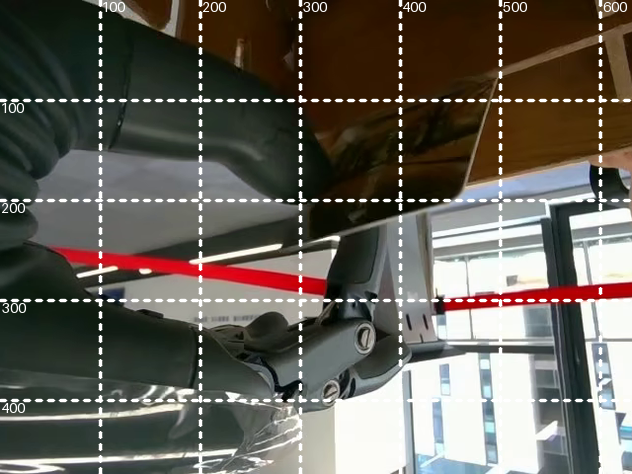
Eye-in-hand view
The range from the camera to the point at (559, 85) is 130 mm.
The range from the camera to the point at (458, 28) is 121 mm.
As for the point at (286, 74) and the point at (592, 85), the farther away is the point at (286, 74).
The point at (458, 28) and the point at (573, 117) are 44 mm apart.
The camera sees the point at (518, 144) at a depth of 135 mm.
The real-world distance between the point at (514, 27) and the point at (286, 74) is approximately 79 mm.
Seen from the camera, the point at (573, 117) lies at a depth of 127 mm.
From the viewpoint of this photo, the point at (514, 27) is 111 mm away.
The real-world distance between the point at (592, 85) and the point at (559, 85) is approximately 9 mm.
